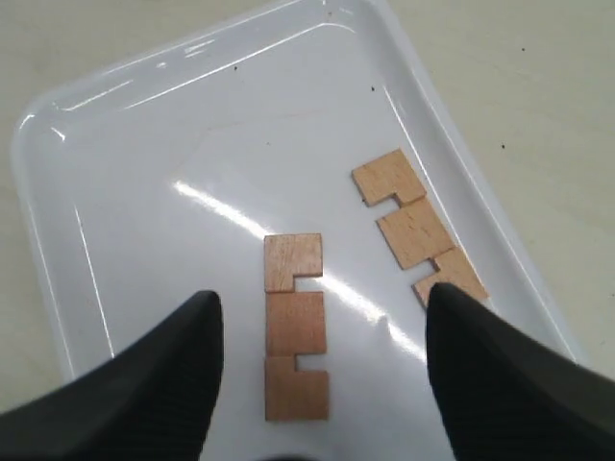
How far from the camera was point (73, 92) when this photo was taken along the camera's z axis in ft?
0.777

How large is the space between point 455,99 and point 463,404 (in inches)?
6.58

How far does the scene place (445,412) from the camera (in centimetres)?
10.8

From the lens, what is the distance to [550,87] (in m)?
0.228

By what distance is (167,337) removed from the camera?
0.297 feet

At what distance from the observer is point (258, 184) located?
0.733 ft

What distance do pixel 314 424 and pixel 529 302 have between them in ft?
0.334

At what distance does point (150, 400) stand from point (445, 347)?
2.49 inches

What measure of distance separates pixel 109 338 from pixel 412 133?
6.51 inches

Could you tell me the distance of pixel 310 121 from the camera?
23.1 cm

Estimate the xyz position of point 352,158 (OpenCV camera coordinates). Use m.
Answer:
(0.022, -0.025, 0.224)

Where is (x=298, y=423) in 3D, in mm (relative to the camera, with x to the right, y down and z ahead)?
(-3, 86, 194)

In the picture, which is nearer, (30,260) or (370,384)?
(370,384)

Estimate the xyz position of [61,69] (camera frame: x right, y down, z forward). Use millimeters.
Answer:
(-127, -74, 248)

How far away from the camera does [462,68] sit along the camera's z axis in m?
0.234

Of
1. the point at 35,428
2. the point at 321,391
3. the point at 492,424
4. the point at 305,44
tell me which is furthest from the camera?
the point at 305,44

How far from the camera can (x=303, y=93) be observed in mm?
235

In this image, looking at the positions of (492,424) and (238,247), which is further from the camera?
(238,247)

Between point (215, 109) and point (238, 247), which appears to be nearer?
point (238, 247)

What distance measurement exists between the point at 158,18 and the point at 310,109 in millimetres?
98

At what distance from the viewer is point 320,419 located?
0.625ft

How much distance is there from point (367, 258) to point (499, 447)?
0.434 ft

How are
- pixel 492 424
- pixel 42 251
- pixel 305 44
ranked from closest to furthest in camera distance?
pixel 492 424 < pixel 42 251 < pixel 305 44
